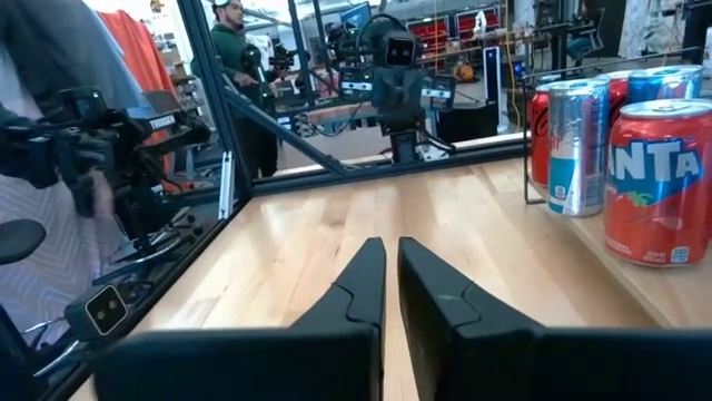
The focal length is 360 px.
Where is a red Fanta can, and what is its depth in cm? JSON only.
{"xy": [540, 100], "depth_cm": 42.5}
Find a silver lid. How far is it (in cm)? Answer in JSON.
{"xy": [665, 107], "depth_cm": 25.8}
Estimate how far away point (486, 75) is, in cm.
269.5
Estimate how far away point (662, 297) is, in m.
0.256
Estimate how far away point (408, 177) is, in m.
0.737
